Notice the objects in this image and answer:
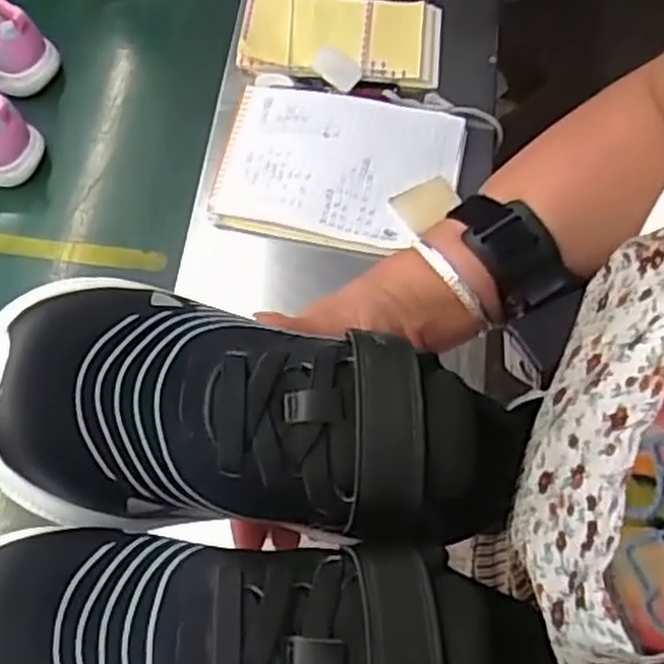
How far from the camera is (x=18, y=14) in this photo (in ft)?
2.254

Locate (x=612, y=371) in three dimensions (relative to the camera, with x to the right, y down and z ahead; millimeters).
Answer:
(82, 11, 241)

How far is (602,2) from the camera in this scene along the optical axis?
5.634ft

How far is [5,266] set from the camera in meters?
0.687

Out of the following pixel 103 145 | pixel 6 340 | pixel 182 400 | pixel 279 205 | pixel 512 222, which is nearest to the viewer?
pixel 6 340

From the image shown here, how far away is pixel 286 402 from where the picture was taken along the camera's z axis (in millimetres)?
261

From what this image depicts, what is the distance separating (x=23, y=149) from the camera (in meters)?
0.702

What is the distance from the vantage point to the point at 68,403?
231 mm

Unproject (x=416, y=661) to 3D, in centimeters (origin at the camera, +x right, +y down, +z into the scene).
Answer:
(2.4, 9.8, 24.2)

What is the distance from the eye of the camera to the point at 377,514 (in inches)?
10.40

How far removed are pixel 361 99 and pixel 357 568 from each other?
551 millimetres

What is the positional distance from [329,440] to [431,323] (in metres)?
0.158

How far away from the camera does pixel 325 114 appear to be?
70.4 centimetres

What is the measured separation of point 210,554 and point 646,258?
167 mm

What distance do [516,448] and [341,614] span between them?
111 mm

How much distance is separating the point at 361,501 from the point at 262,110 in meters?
0.527

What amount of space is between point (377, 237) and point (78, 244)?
27.7 cm

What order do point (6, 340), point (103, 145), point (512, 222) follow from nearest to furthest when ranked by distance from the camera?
1. point (6, 340)
2. point (512, 222)
3. point (103, 145)

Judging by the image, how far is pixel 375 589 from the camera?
0.249 metres

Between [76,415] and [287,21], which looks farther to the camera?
[287,21]

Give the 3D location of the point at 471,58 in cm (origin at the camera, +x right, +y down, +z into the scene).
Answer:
(13.4, -26.8, 75.8)

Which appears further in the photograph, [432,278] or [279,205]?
[279,205]
